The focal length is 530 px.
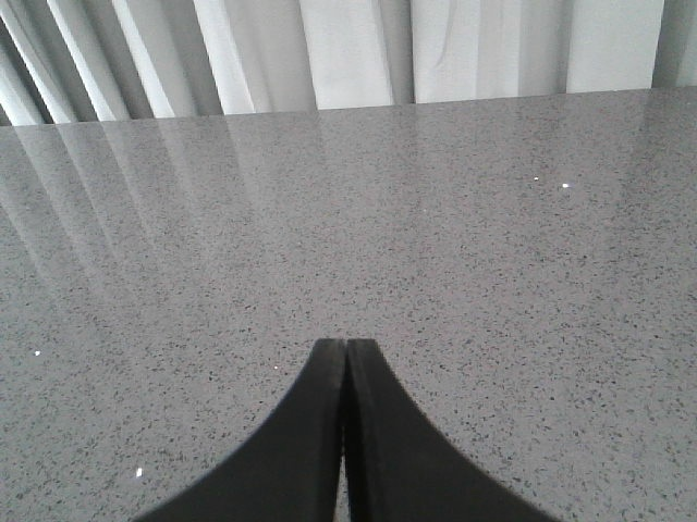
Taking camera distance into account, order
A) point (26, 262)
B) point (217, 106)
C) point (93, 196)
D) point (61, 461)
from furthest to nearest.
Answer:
point (217, 106), point (93, 196), point (26, 262), point (61, 461)

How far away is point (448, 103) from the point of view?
0.680 metres

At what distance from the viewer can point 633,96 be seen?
2.066 ft

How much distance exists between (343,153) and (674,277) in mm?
351

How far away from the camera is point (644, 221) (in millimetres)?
447

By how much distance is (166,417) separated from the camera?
1.156 feet

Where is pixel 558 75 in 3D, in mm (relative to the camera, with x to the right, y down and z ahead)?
(264, -214, 669)

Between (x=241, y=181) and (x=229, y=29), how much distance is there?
21.9 centimetres

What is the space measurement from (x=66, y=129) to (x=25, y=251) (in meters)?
0.299

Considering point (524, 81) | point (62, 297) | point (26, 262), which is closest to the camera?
point (62, 297)

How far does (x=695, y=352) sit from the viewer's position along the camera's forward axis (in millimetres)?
338

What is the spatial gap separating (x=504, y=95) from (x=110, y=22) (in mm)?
520

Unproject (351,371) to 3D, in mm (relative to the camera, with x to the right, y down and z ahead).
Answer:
(1, 22, 96)

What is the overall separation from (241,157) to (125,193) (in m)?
0.136

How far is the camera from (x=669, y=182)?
0.485 m

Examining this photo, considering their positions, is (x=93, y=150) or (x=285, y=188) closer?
(x=285, y=188)

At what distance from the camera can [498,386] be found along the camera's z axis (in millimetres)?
337

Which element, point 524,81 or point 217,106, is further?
point 217,106

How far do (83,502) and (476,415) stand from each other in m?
0.235

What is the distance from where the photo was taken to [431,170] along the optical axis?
0.558 meters

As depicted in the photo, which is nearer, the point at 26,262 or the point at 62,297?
the point at 62,297

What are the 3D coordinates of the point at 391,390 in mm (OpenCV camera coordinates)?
(8, 24, 90)

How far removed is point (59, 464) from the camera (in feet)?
1.101
